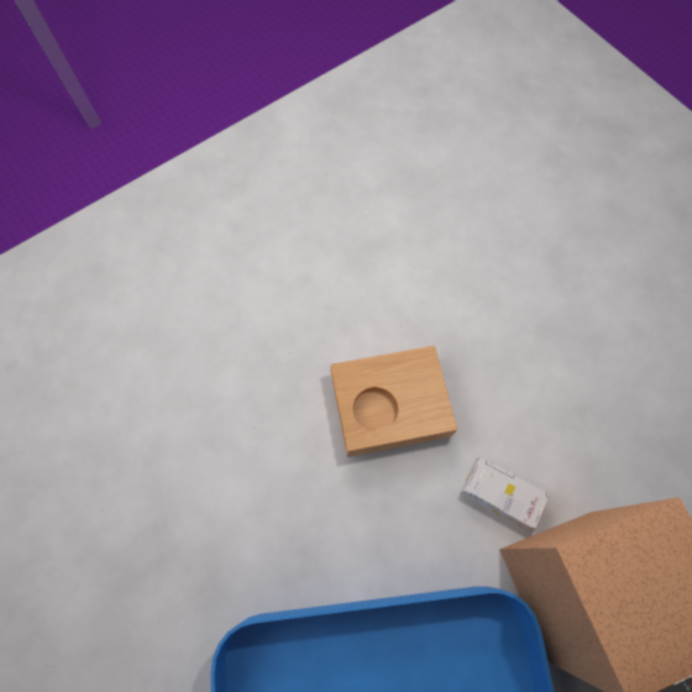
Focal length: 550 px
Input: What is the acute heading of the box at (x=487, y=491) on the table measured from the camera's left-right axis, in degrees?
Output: 29
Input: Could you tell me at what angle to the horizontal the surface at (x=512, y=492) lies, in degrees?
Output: 0
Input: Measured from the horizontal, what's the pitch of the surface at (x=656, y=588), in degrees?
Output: 0
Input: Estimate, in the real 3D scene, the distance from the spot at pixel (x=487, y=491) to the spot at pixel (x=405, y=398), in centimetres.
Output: 12.1
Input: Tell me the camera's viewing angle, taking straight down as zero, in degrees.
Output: 21
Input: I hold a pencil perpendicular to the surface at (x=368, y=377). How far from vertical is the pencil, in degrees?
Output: 0
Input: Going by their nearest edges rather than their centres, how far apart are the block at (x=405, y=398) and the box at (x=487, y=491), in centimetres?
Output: 3.4
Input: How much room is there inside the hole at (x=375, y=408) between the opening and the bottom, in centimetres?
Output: 1.3
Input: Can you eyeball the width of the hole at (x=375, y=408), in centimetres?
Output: 4.7
